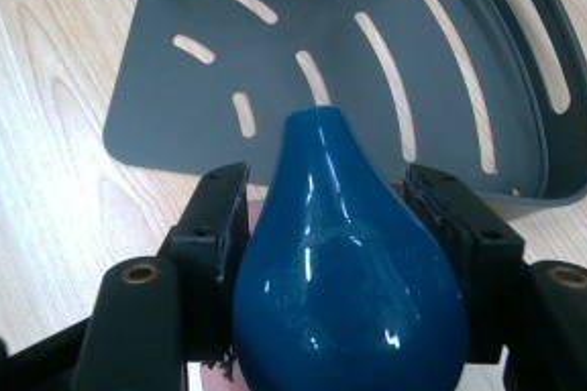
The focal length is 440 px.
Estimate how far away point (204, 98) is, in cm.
22.4
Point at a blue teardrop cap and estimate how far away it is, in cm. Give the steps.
Position in the image: (345, 294)
Opposite edges: (241, 265), (449, 265)
Size in the image = 449 - 241 = 208 px
Real size ≈ 3.5 cm
Depth = focal length × real size / size in the image = 440 × 3.5 / 208 = 7.4 cm
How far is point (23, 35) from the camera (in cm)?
22.9
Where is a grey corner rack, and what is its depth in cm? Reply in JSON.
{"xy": [506, 80], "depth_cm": 23.4}
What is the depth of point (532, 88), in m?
0.230
